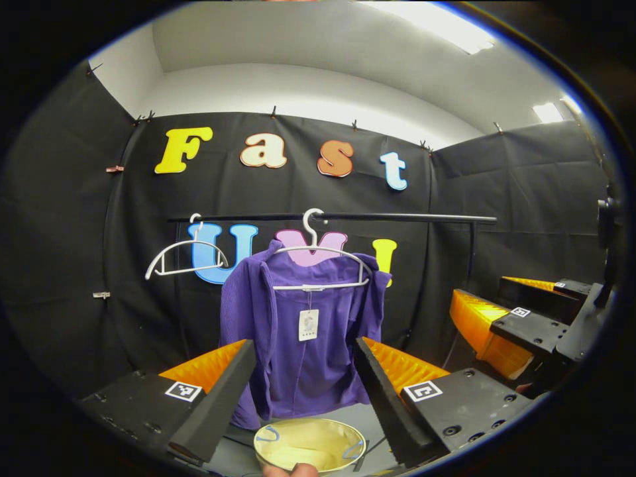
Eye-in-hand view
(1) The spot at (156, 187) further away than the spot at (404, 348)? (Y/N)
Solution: N
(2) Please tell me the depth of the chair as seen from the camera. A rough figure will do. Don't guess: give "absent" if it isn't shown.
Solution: absent
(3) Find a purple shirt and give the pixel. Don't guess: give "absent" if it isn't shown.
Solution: (305, 337)
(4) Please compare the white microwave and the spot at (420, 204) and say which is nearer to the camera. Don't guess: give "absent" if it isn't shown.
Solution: absent
